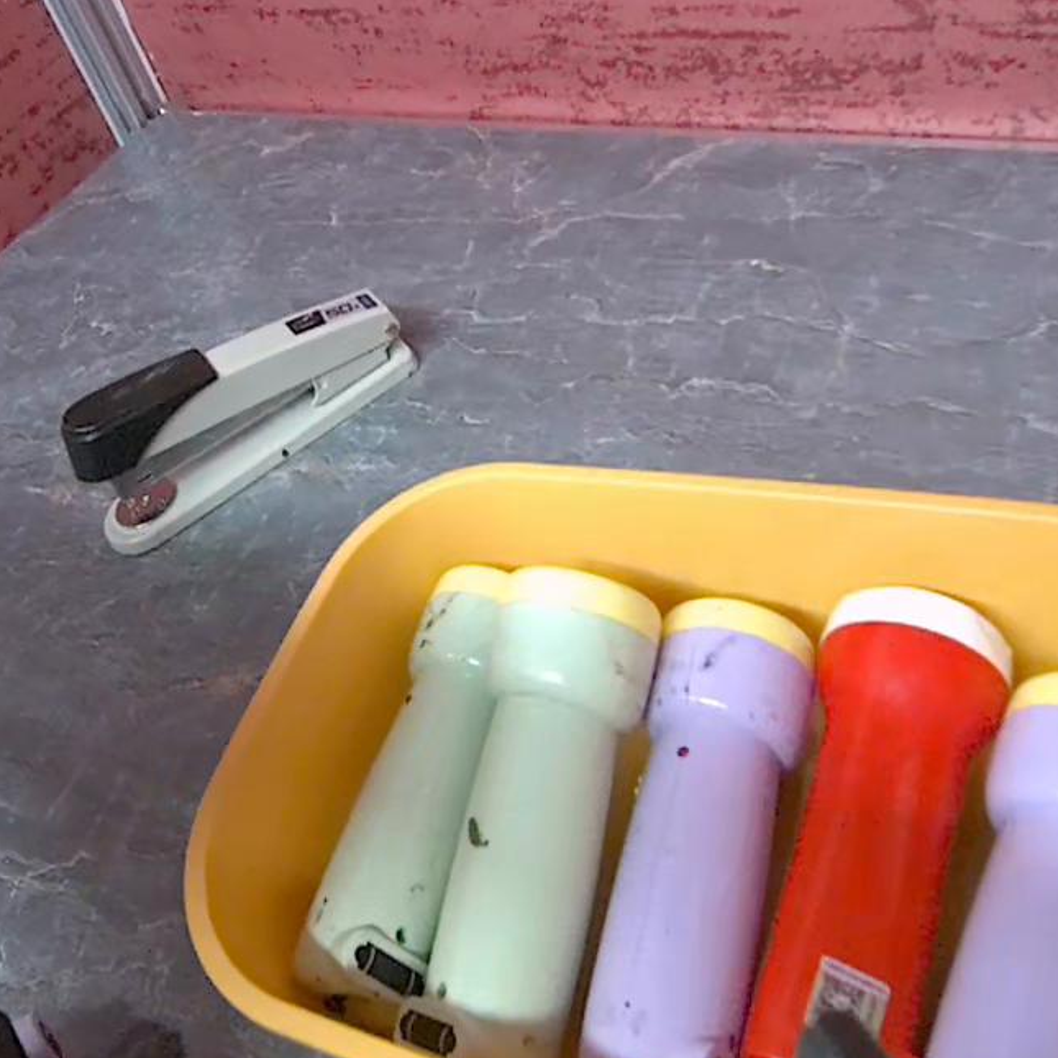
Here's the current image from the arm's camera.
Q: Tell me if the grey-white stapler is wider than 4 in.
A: No
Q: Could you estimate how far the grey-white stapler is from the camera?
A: 18.1 in
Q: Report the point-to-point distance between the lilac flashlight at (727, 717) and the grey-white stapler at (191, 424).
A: 10.3 in
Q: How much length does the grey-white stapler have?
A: 5.6 in
